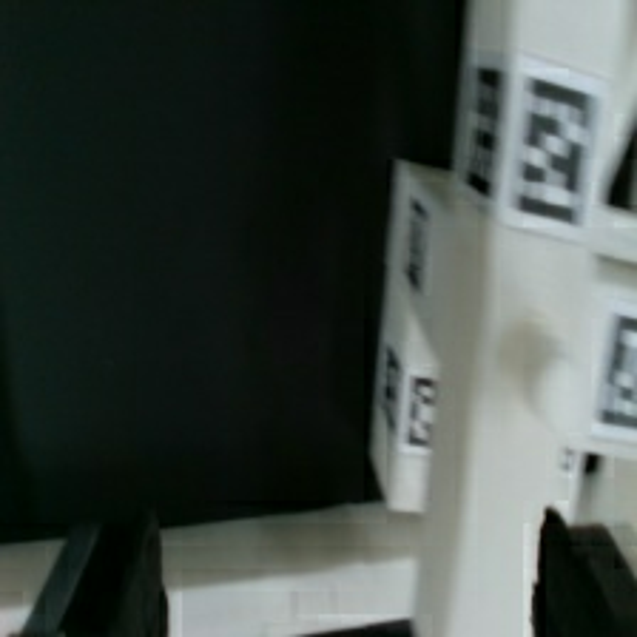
- distance from point (388, 32) to point (237, 106) in cm?
= 7.3
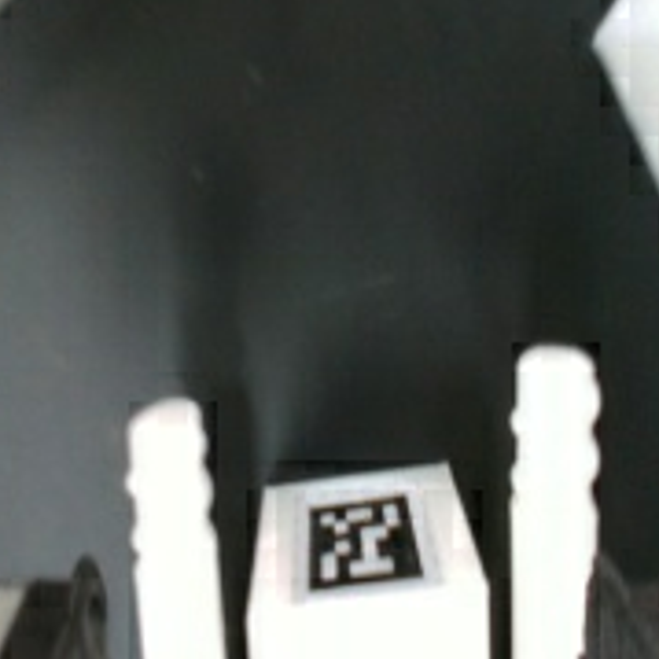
- distance from point (590, 182) to point (252, 381) in cm?
= 6.9
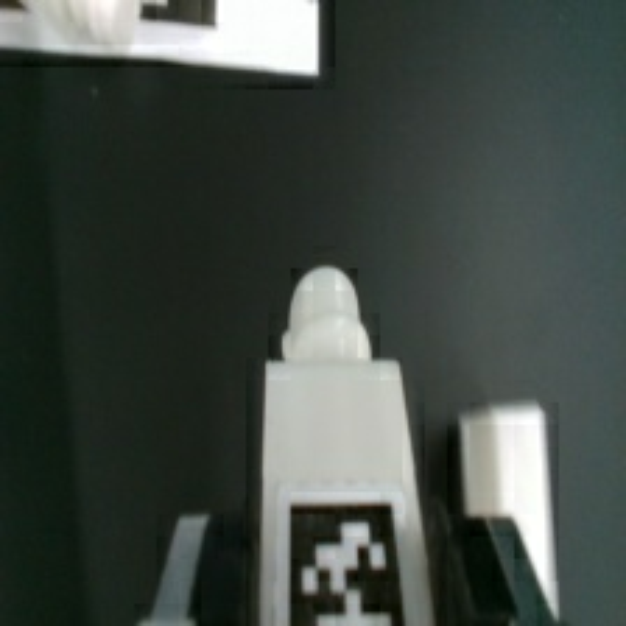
- distance from point (177, 255) to point (448, 292) in cm?
= 12.7
